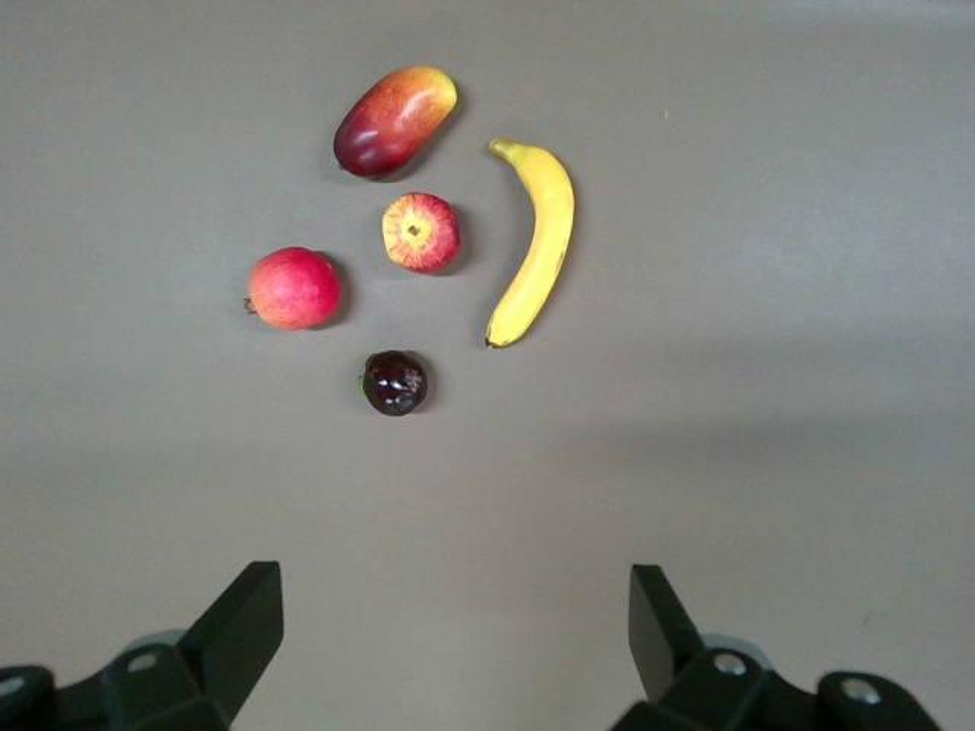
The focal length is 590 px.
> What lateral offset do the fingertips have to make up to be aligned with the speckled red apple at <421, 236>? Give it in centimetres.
5.1 centimetres to the left
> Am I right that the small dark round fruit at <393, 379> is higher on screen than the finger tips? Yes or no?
Yes
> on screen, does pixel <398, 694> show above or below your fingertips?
Below
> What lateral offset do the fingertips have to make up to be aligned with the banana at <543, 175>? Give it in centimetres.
5.4 centimetres to the right
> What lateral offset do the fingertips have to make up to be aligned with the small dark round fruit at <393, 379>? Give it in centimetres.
7.9 centimetres to the left
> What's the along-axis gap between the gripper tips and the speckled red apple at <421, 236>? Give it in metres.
~0.352 metres
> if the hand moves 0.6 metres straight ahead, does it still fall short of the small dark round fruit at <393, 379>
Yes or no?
No
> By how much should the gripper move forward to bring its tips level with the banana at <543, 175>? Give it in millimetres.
~376 millimetres
